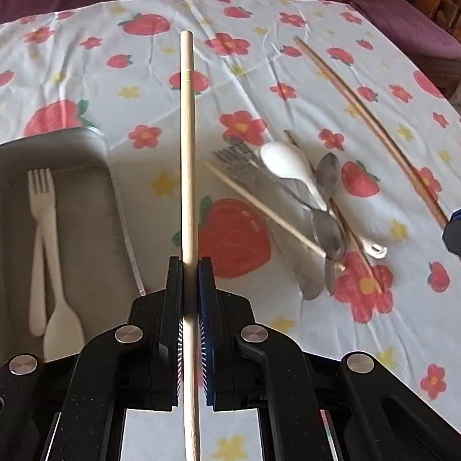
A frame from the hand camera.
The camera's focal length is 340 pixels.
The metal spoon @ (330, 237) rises 0.6 in from the table.
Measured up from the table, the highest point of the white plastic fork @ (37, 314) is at 0.9 in.
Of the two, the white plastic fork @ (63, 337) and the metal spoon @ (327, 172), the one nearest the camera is the white plastic fork.
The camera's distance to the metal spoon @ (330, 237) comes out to 11.6 in.
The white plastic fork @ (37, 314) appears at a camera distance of 9.2 in.
